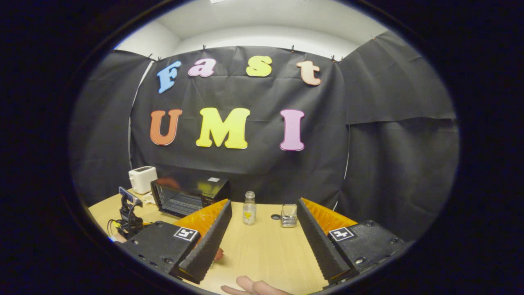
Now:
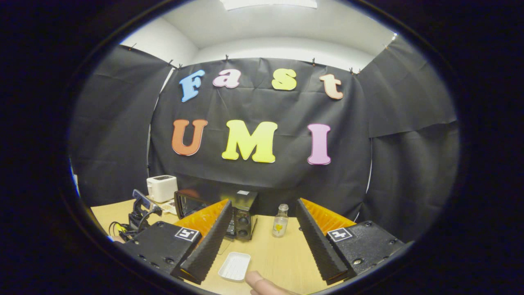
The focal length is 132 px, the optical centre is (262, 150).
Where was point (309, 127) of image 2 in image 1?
[282, 112]
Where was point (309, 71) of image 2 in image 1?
[286, 58]
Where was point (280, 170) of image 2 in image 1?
[252, 156]
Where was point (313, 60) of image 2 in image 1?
[292, 47]
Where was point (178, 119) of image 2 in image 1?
[155, 110]
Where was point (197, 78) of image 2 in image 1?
[174, 69]
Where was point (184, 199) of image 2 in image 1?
[160, 188]
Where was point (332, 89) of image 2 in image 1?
[309, 75]
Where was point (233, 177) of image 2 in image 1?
[207, 164]
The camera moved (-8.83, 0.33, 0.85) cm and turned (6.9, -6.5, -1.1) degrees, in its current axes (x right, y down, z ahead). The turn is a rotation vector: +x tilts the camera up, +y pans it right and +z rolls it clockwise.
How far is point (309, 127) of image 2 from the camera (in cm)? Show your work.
Match in image 1: (282, 112)
Lens distortion: too large to triangulate
Depth ≈ 86.5 cm
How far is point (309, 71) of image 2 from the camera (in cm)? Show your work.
Match in image 1: (286, 58)
Lens distortion: too large to triangulate
Depth ≈ 92.6 cm
